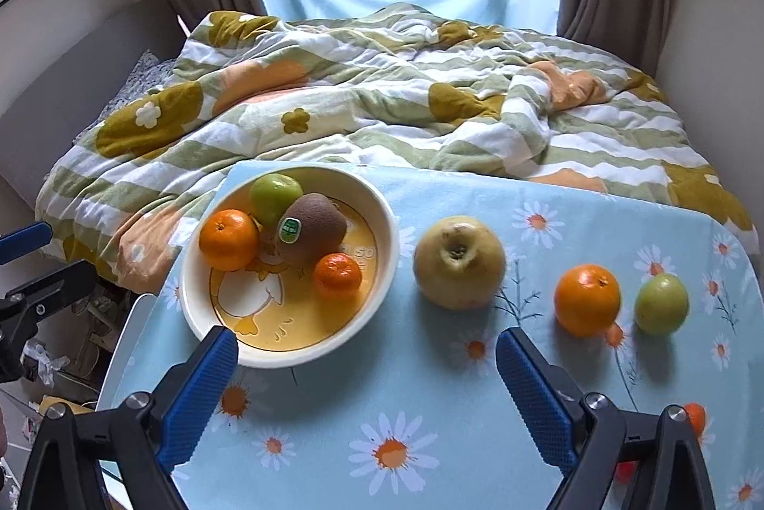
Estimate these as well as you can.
Q: how wide would u say the small mandarin is
[m]
A: 0.036 m.
Q: Verify: width of the yellowish pear > 0.03 m?
A: Yes.
Q: Who's farther from the camera here, the green apple or the small mandarin?
A: The green apple.
Q: What distance separates the brown kiwi at (318, 228) from the green apple at (275, 196)? [m]
A: 0.055 m.
Q: Which is more close to camera, the large orange or the yellowish pear?
A: The yellowish pear.
